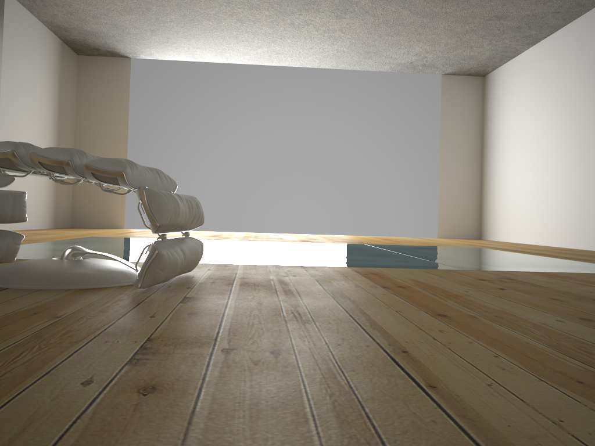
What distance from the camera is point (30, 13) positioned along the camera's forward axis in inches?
228

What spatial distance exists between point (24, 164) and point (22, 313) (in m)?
0.57

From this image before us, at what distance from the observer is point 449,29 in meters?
5.92

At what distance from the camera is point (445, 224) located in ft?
25.2

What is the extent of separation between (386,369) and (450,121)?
7.40 meters

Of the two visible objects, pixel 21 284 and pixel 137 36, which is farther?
pixel 137 36

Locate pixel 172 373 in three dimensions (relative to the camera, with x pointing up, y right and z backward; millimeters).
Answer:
(-236, -178, -735)

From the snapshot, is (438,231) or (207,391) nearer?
(207,391)

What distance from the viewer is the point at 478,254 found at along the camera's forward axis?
382cm

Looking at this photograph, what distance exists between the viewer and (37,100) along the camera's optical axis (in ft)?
19.9

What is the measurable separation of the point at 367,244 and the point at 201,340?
3.99 metres

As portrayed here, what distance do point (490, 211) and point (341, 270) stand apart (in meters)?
5.73

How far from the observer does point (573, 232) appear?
543cm

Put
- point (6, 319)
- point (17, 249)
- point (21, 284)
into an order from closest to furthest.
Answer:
point (6, 319)
point (21, 284)
point (17, 249)

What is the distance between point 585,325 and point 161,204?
1131 mm

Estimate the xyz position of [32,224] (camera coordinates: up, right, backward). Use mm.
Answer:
(-198, -3103, -6039)

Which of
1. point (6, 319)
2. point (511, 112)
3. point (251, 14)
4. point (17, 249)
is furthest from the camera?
point (511, 112)

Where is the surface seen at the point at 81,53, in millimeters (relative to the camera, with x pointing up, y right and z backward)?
(2166, -3034, -7219)

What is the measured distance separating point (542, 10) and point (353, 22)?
1961 mm

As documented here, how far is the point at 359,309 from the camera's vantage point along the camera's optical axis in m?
1.31

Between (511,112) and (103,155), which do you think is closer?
(511,112)

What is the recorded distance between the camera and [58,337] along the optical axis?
0.92 m

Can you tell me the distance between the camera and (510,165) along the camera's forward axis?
6847mm
